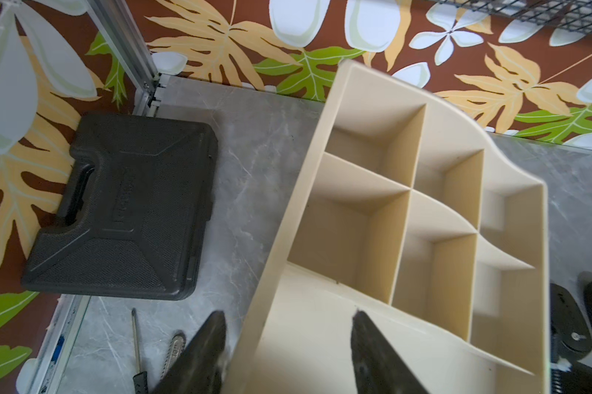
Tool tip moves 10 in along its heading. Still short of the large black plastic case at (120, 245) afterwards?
No.
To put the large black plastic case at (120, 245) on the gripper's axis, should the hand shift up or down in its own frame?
down
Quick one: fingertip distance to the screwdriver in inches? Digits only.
12.6
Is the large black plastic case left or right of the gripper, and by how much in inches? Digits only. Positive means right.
-8.0
